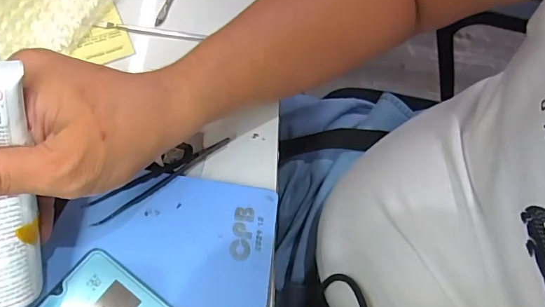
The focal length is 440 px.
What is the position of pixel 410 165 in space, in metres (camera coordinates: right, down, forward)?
(0.107, 0.008, 0.361)

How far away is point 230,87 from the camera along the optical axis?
274mm

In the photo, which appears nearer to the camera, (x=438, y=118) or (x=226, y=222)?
(x=226, y=222)

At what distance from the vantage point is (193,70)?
0.853 ft

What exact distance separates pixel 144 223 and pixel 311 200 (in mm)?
248

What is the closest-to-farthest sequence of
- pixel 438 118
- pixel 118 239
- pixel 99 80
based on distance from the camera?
pixel 99 80 → pixel 118 239 → pixel 438 118

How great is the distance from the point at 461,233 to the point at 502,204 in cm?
3.9

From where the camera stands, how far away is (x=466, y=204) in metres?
0.314

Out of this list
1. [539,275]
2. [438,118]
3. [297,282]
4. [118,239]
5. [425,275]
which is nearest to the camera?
[539,275]

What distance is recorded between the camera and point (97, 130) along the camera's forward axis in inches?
8.44

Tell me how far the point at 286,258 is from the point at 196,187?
219 mm

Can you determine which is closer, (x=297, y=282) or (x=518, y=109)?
(x=518, y=109)

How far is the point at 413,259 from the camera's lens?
334 millimetres

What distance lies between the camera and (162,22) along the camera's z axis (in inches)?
14.87

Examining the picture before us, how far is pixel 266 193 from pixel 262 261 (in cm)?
4.7

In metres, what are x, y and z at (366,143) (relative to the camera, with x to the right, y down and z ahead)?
(0.100, -0.012, 0.494)

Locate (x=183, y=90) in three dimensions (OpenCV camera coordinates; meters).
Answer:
(-0.052, -0.037, 0.251)

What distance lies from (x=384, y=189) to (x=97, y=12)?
28.3 cm

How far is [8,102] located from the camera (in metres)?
0.194

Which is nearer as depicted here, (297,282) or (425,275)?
(425,275)

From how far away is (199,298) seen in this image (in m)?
0.287

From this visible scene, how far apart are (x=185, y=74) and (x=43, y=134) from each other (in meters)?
0.086

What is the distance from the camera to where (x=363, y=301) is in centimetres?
36.1
